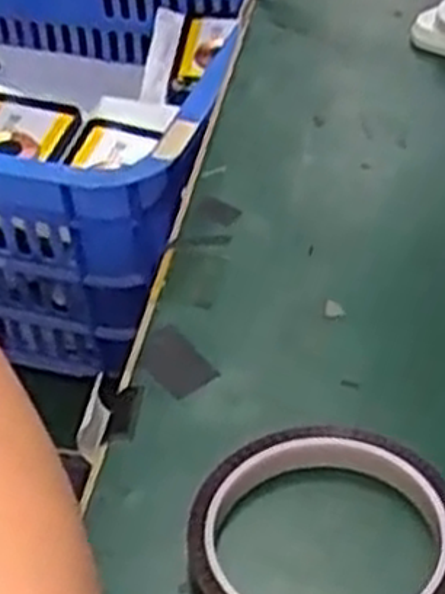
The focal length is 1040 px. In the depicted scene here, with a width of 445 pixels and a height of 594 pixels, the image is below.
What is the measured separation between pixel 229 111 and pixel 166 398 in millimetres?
209

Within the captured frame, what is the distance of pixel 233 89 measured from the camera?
0.560 m

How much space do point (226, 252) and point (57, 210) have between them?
0.175 m

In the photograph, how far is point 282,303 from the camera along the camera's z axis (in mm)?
447

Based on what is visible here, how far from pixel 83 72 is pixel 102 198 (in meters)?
0.433

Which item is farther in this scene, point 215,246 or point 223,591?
point 215,246

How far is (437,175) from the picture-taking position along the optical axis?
1.684 ft

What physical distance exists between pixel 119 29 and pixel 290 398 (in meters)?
0.651

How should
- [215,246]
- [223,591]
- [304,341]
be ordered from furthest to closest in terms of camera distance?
[215,246] → [304,341] → [223,591]

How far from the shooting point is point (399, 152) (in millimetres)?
524

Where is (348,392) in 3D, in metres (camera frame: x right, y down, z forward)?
(0.049, 0.037, 0.403)

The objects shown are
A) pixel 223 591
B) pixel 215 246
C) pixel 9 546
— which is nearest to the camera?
pixel 9 546

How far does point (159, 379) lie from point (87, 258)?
23.6 cm

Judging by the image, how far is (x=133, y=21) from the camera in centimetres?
96.1

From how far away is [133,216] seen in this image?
60.9 centimetres

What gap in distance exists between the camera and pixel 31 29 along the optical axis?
1022 millimetres

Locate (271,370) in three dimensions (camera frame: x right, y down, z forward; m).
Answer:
(0.020, 0.029, 0.416)

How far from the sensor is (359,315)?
1.435 ft

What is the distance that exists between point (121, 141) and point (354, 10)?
183 millimetres

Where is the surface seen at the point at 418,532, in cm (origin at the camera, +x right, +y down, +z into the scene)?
(7.0, 8.4, 36.3)

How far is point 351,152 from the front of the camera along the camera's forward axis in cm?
52.3

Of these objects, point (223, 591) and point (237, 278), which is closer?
point (223, 591)
